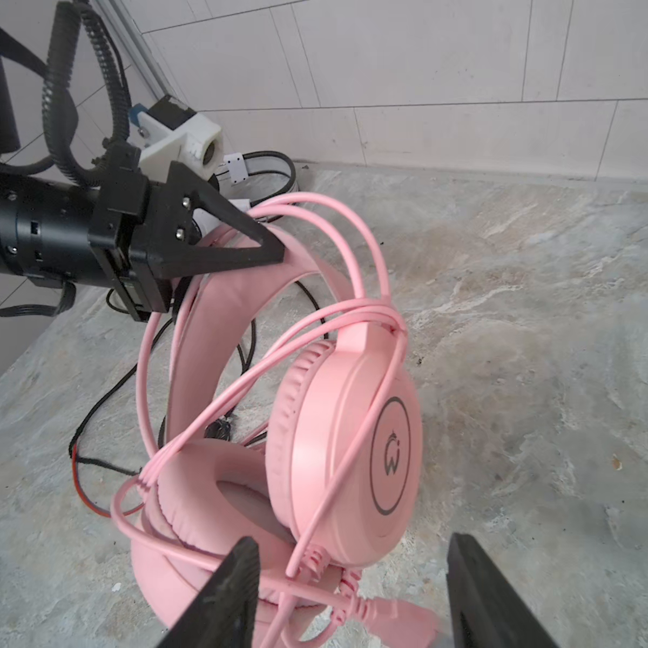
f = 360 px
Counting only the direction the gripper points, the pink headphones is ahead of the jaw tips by 0.04 m.
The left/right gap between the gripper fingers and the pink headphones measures 0.01 m left.
